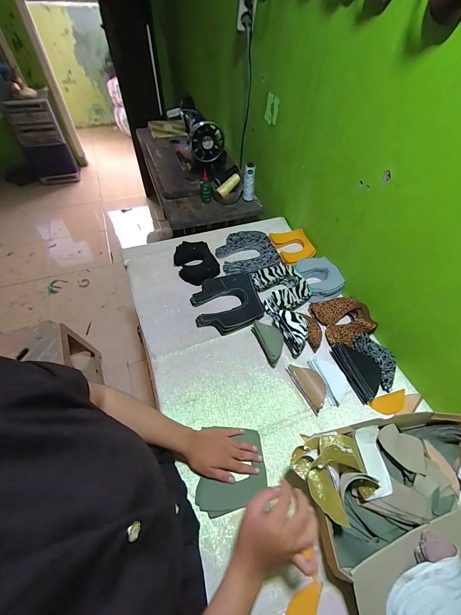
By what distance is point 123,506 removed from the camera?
23.0 centimetres

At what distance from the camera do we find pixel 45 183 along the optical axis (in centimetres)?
219.7

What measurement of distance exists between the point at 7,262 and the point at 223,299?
67.47 inches

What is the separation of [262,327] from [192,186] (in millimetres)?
740

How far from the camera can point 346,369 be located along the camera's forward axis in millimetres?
631

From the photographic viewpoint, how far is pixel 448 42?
410 millimetres

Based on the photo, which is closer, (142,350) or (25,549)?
(25,549)

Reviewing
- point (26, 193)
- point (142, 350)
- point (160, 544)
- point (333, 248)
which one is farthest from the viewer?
point (26, 193)

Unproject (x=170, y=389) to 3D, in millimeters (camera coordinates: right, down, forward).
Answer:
(-140, 196, 618)

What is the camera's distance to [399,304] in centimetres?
64.7

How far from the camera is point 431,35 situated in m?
0.427

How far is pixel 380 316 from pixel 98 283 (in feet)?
5.283

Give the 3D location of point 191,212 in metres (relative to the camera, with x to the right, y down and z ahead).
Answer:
(-0.148, -0.366, 1.042)

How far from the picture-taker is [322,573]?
0.427 m

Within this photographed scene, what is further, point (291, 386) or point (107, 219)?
point (107, 219)

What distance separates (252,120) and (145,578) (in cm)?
132.4

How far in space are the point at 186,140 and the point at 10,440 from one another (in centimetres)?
145.5

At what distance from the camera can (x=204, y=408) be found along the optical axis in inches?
23.41

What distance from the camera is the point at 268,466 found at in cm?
52.8

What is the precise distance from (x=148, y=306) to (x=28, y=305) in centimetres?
122.2

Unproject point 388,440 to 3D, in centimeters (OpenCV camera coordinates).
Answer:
(31.5, 26.4, 50.0)

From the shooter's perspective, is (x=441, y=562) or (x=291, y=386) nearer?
(x=441, y=562)

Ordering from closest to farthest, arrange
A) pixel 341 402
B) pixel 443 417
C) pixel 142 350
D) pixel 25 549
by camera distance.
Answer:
pixel 25 549 → pixel 443 417 → pixel 341 402 → pixel 142 350
